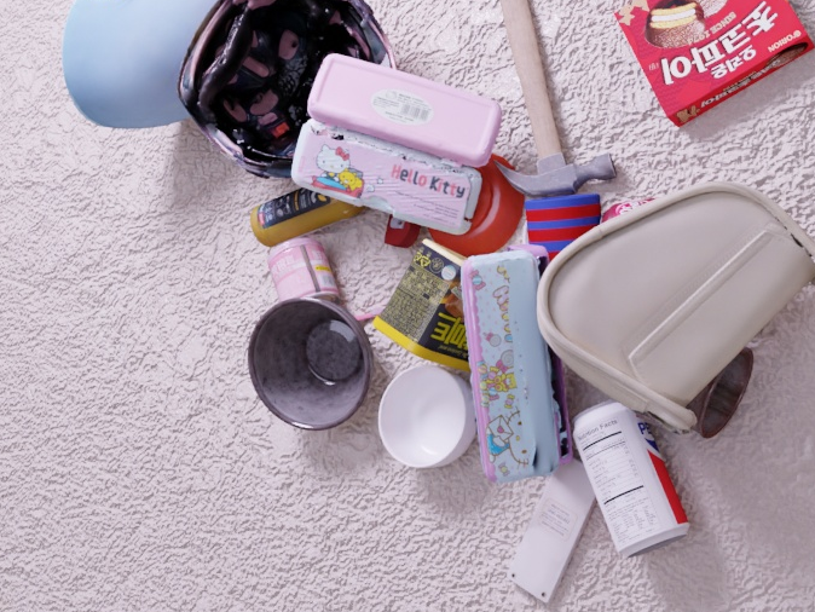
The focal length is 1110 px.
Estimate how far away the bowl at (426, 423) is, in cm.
115.0
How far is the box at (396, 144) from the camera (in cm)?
115.8
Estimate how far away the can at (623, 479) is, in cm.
102.7
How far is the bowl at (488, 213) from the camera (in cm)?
120.0
